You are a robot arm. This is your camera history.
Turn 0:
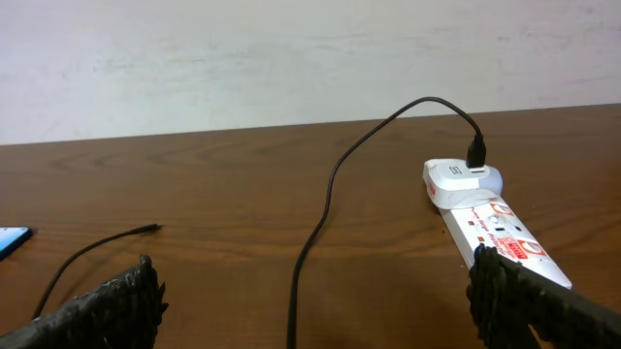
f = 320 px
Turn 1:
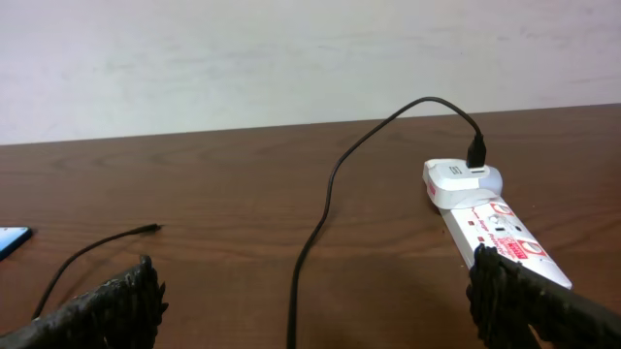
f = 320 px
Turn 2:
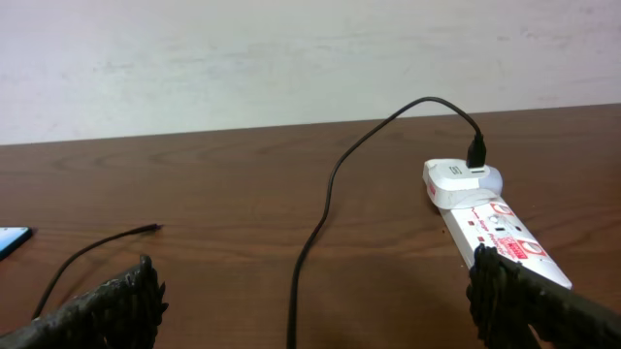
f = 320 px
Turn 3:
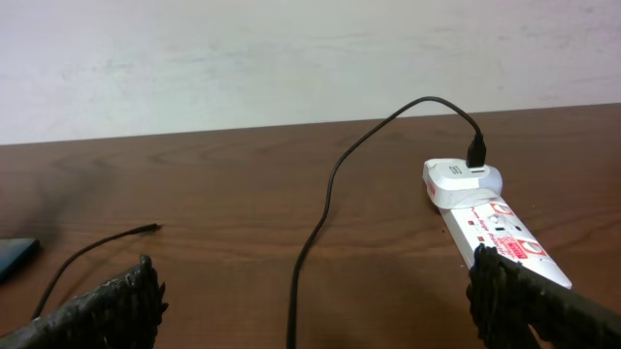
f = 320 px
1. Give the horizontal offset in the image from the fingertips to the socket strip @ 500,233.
178 mm to the right to line up with the socket strip @ 500,233.
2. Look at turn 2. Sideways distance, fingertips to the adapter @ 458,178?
About 151 mm to the right.
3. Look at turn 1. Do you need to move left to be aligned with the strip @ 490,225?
No.
